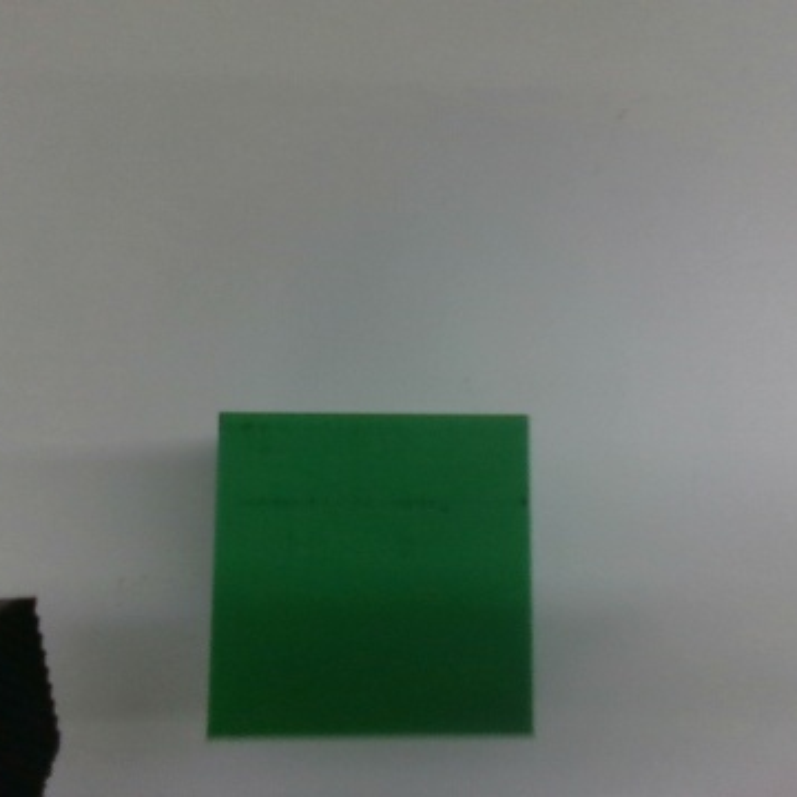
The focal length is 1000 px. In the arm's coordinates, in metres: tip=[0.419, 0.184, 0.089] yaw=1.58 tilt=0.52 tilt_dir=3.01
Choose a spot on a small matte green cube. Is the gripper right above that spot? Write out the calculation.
Small matte green cube: pixel (370, 605)
Spot straight below the gripper: (452, 655)
Offset right in the image ~ -0.012 m
Offset up in the image ~ 0.007 m
Image right, in the arm's axes = (cos(yaw), sin(yaw)) = (cos(1.58), sin(1.58)) = (-0.009, 1.000)
Image up, in the arm's axes = (-sin(yaw), cos(yaw)) = (-1.000, -0.009)
Move = offset right * image right + offset up * image up = -0.012 * (-0.009, 1.000) + 0.007 * (-1.000, -0.009) = (-0.007, -0.012) m
Target = tip + move = (0.419, 0.184) + (-0.007, -0.012) = (0.412, 0.172) m
Distance to move = sqrt((-0.007)**2 + (-0.012)**2) = 0.014 m
Lined up (within 0.02 m)? 0.014 < 0.02, so yes
